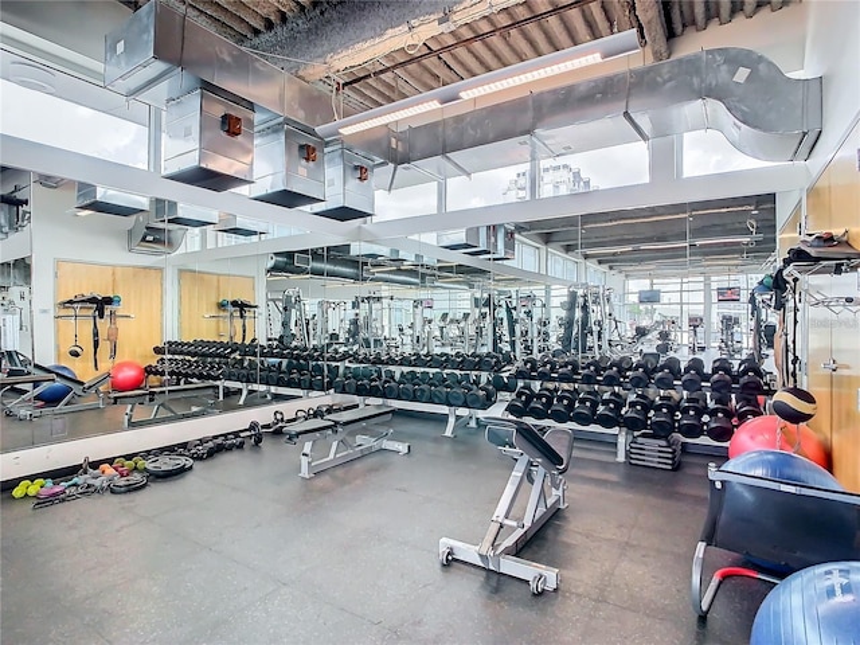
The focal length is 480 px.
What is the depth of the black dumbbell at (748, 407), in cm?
401.2
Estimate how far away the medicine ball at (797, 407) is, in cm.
259.6
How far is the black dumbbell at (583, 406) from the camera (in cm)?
451.2
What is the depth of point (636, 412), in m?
4.242
